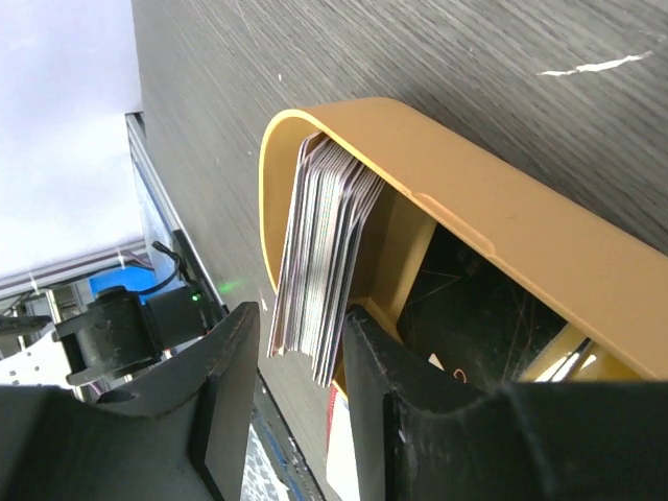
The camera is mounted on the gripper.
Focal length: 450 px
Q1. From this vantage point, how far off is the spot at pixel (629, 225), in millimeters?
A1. 113 mm

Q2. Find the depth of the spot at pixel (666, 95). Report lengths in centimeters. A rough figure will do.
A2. 10 cm

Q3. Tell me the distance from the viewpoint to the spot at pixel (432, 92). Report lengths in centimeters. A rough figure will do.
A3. 15 cm

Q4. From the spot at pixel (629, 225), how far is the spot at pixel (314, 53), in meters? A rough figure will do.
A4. 0.14 m

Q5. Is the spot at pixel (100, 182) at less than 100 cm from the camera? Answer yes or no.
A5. Yes

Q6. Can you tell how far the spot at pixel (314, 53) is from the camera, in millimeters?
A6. 201 mm

